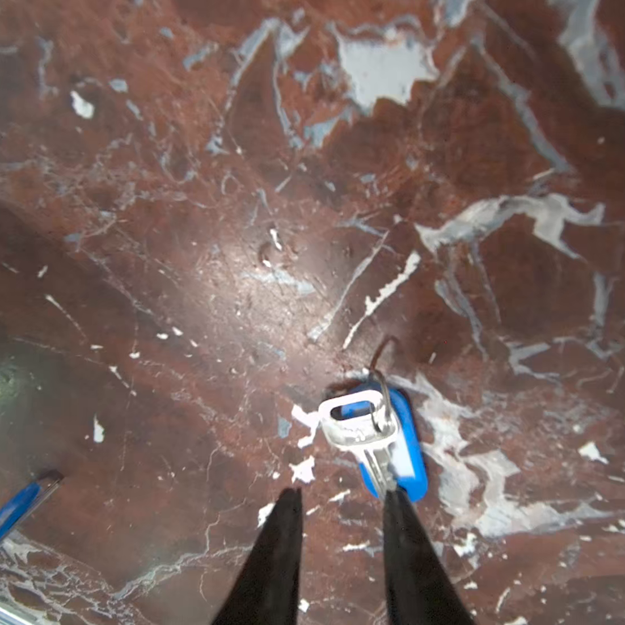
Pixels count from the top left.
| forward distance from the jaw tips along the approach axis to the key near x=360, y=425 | 29 mm. |
